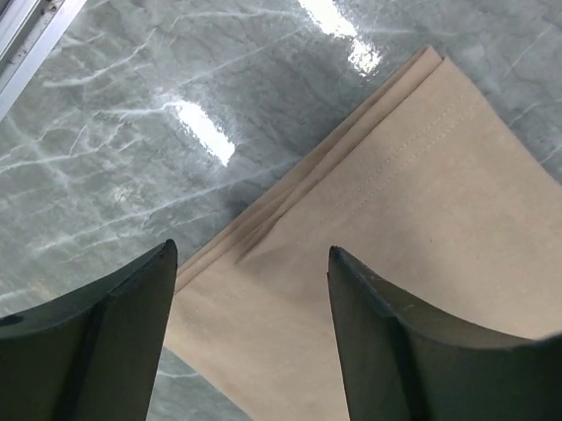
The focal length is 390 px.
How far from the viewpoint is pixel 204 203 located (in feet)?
0.64

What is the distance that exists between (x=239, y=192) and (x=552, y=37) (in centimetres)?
14.7

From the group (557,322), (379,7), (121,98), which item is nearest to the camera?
(379,7)

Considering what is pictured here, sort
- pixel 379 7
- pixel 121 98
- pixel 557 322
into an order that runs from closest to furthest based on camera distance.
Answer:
1. pixel 379 7
2. pixel 121 98
3. pixel 557 322

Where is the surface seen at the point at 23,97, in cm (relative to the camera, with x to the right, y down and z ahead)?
(-12.6, -5.5, 18.2)

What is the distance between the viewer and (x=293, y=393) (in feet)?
0.76

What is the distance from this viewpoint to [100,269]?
21.3 centimetres

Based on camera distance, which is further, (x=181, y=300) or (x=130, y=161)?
(x=181, y=300)

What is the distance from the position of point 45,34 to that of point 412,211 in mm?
198

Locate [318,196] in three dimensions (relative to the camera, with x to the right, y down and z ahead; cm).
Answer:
(1.8, -0.7, 18.6)

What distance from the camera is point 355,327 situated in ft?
0.35

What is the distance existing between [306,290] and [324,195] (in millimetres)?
54

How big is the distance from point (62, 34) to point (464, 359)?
199 mm

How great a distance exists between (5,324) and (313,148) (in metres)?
0.14

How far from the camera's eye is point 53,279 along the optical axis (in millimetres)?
218

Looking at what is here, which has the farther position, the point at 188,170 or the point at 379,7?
the point at 188,170

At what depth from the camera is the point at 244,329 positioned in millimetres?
217

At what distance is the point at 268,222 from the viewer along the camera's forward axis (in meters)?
0.19

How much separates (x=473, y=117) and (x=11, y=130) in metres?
0.22

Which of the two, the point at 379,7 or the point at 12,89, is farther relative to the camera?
the point at 12,89

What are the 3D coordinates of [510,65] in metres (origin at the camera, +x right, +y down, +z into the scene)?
(0.095, -0.060, 0.161)

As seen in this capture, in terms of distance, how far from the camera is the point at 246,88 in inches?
6.78

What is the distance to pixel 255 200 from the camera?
0.19 m
